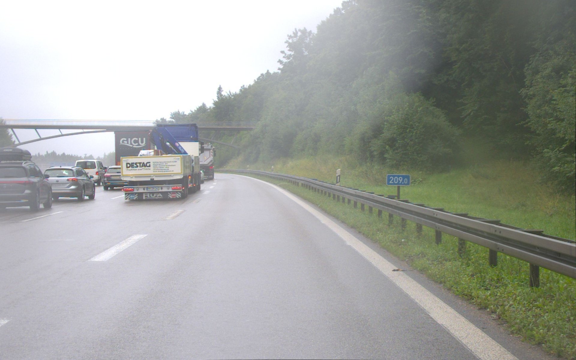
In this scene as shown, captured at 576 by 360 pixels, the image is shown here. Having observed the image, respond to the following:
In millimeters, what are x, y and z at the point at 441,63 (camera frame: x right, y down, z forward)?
(11317, -8164, 74991)

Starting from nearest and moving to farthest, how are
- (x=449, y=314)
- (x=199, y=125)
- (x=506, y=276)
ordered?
(x=449, y=314) < (x=506, y=276) < (x=199, y=125)

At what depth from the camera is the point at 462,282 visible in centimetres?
1208

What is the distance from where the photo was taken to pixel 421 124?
5673 centimetres

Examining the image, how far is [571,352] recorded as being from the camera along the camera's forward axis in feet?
25.5

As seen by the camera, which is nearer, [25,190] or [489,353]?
[489,353]

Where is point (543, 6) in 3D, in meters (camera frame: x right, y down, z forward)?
(12.27, -8.04, 49.02)

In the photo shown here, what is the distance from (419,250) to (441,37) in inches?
2540

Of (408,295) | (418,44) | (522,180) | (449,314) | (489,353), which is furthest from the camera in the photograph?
(418,44)

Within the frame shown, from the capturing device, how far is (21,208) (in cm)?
3282

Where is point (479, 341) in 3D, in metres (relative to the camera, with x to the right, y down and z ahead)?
(1.65, 1.40, 8.78)

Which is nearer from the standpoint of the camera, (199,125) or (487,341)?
(487,341)

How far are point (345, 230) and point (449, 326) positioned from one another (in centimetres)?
1322

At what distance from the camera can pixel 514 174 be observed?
5223 cm

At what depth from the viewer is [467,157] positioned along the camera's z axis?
199 ft

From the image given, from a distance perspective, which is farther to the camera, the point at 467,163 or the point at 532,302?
the point at 467,163

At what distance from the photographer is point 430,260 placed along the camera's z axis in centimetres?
1507

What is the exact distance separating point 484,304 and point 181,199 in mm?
32461

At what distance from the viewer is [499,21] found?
5485 cm

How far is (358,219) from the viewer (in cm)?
2547

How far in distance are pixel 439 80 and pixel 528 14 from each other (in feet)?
81.1

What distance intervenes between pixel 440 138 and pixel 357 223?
34.2 metres

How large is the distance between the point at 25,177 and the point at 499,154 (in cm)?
3515
